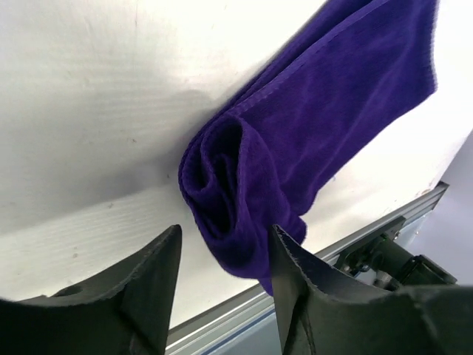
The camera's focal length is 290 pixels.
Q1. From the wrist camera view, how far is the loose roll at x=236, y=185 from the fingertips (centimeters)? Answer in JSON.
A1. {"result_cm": 2.3}

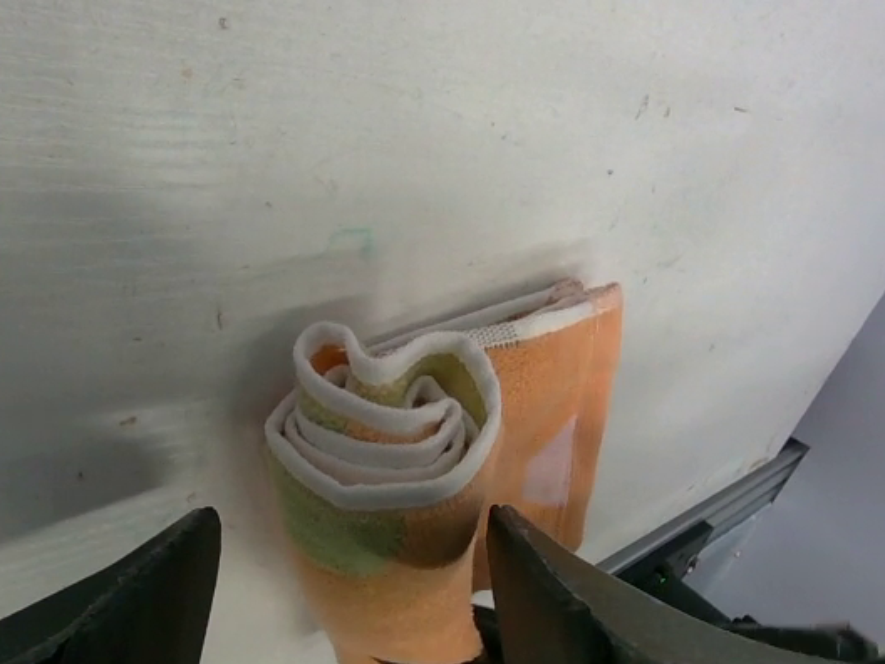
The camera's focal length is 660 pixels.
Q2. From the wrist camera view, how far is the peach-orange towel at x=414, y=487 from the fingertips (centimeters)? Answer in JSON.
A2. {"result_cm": 1.9}

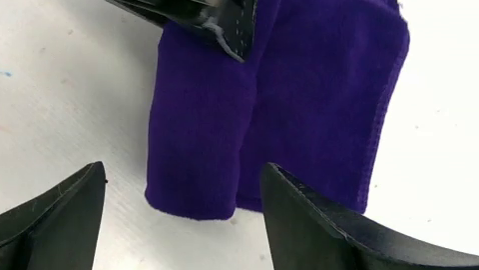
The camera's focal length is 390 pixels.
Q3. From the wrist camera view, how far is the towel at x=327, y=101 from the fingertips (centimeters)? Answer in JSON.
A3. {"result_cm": 13.7}

